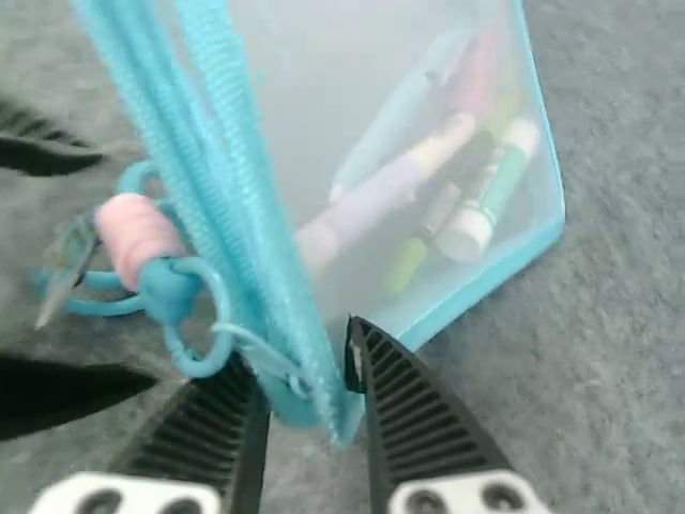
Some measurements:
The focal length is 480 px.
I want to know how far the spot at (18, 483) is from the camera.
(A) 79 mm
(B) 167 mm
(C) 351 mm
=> B
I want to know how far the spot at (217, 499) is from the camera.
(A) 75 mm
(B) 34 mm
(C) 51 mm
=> A
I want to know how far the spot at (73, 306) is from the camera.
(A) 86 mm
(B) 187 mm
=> B
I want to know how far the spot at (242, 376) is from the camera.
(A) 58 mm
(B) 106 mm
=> B
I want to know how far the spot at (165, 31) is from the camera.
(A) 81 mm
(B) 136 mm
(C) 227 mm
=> A
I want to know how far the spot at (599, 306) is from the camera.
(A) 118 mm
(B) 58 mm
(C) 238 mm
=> C
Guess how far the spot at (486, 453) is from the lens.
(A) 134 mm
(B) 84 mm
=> B
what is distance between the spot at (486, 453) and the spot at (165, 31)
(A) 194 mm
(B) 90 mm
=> B
